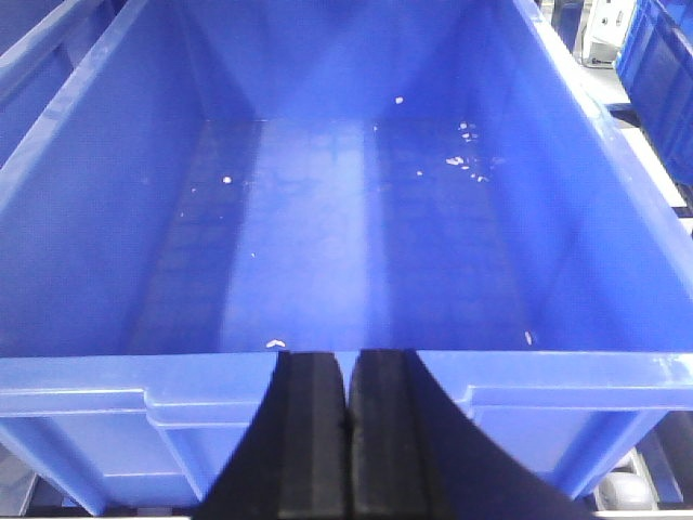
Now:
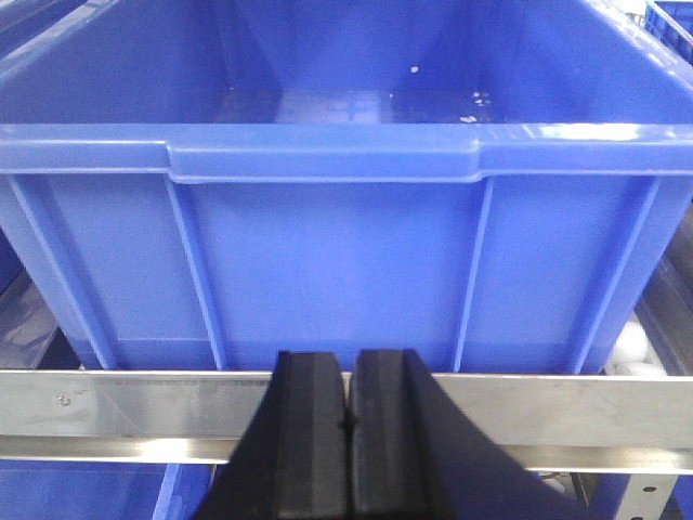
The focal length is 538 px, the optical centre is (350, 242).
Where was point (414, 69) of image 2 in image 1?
[398, 100]
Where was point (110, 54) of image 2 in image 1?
[78, 165]
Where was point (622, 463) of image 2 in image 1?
out of view
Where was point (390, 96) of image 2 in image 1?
[374, 130]
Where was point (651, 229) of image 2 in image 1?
[640, 419]
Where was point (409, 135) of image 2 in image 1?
hidden
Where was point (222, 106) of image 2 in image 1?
[199, 145]
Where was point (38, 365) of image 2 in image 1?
[27, 510]
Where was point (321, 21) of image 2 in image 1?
[300, 53]
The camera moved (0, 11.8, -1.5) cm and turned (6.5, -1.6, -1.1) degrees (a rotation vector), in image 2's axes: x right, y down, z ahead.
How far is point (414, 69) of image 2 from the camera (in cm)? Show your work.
Same point in image 1: (398, 100)
Lens distortion: small
Corrected for the turn = (398, 100) rotated by (-6.5, 1.6, 1.1) degrees = (414, 164)
Disparity in y = 164 − 69 = 95 px
Pixels from centre = 164 − 242 = -78 px
Depth = (focal length × move down − pixels from centre × move ahead) / disparity = (538 × 11.8 − (-78) × (-1.5)) / 95 = (6348.4 − 117) / 95 = 6231.4 / 95 = 65.6 cm
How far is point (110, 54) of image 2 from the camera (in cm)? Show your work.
Same point in image 1: (78, 165)
Lens distortion: small
Corrected for the turn = (78, 165) rotated by (-6.5, 1.6, 1.1) degrees = (100, 222)
Disparity in y = 222 − 54 = 168 px
Pixels from centre = 222 − 242 = -20 px
Depth = (focal length × move down − pixels from centre × move ahead) / disparity = (538 × 11.8 − (-20) × (-1.5)) / 168 = (6348.4 − 30) / 168 = 6318.4 / 168 = 37.6 cm
